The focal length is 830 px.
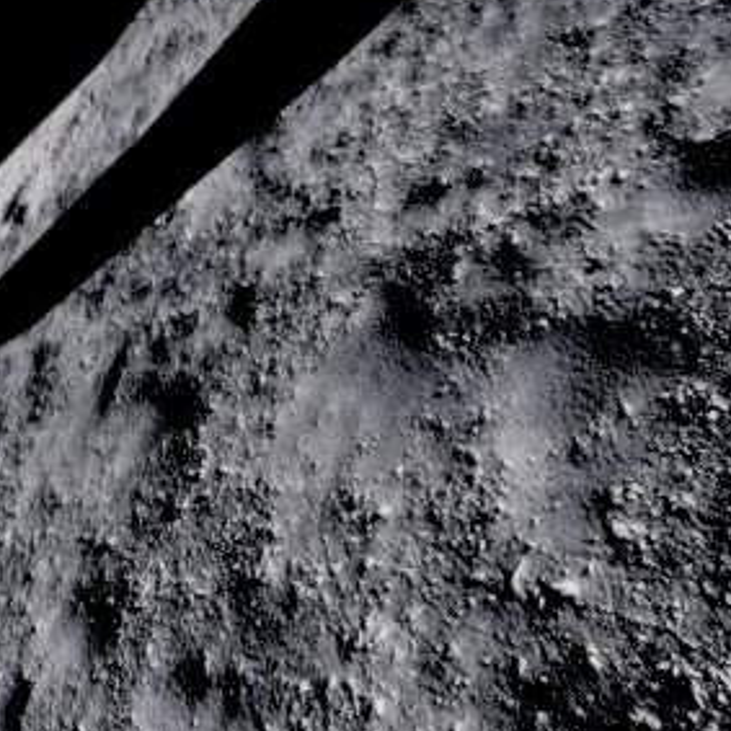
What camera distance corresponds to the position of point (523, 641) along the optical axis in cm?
367

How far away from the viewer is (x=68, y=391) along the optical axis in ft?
30.4

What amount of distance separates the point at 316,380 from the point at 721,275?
8.90ft

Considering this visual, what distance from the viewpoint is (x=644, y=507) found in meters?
3.81

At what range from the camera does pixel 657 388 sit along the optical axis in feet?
13.9

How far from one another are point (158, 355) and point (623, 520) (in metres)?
5.67

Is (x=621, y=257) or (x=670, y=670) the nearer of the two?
(x=670, y=670)

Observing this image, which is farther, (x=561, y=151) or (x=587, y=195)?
(x=561, y=151)

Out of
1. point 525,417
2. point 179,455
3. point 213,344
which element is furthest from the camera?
point 213,344

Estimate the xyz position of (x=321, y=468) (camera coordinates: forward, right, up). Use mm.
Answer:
(5438, -303, -701)

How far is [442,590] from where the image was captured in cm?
414

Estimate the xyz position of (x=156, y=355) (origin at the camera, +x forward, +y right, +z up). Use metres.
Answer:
(8.43, -2.16, 0.08)

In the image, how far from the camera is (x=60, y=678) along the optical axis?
222 inches

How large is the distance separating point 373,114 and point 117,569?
16.5 feet

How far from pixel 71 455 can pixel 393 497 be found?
459 centimetres

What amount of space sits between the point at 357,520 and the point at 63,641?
283 cm

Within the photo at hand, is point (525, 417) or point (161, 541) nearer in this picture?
point (525, 417)

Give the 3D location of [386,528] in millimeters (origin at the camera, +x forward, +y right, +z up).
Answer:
(4690, 107, -943)

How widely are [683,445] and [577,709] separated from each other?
1290 millimetres

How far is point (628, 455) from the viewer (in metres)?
4.06

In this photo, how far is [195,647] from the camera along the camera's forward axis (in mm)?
4990

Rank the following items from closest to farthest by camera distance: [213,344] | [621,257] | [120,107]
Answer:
[621,257], [213,344], [120,107]

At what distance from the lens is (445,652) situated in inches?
152
